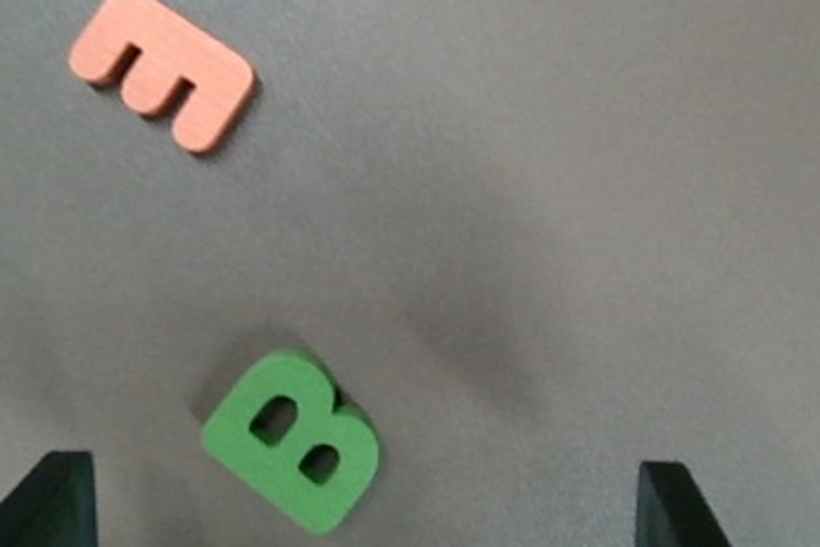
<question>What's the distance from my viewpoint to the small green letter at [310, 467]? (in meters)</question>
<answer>0.177 meters</answer>
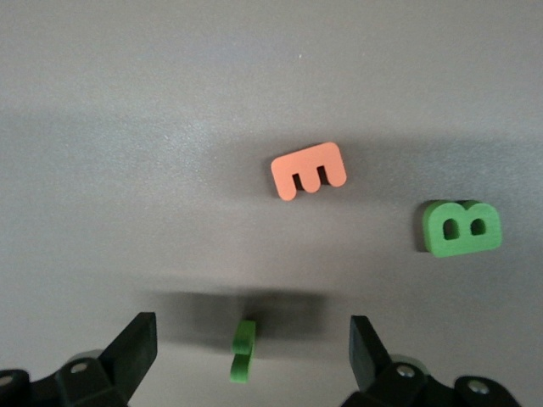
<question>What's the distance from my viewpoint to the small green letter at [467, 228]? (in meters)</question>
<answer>0.148 meters</answer>
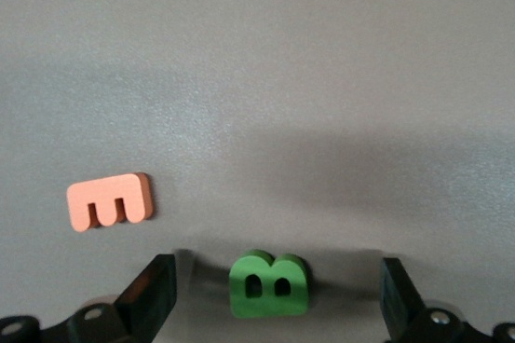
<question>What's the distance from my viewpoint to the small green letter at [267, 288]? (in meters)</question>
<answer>0.145 meters</answer>
